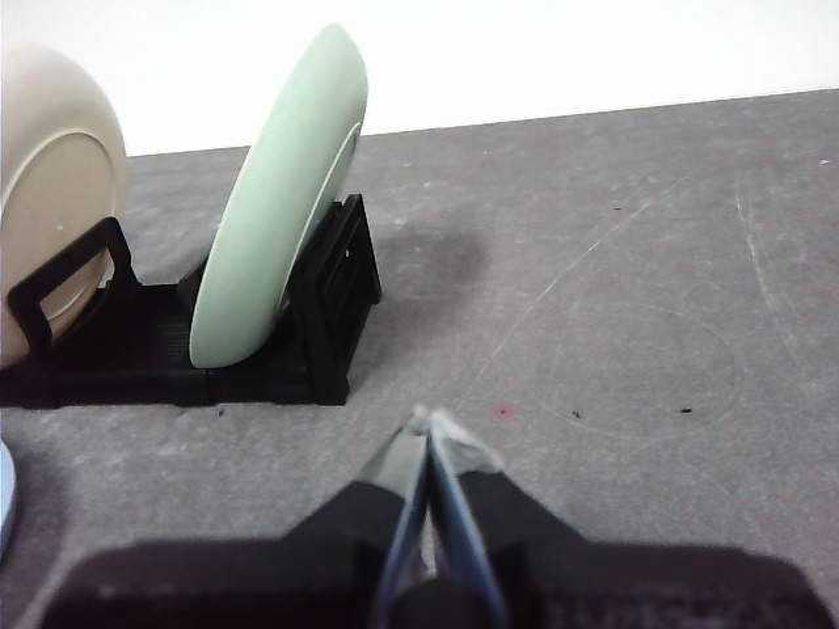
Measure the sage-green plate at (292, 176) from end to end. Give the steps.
Real size ≈ 17.8 cm
Edge pixels: (198, 366), (356, 48)
Size in the image = √((356 − 198)² + (366 − 48)²) = 355 px
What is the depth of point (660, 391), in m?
0.309
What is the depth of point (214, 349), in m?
0.283
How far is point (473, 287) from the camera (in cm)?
41.9
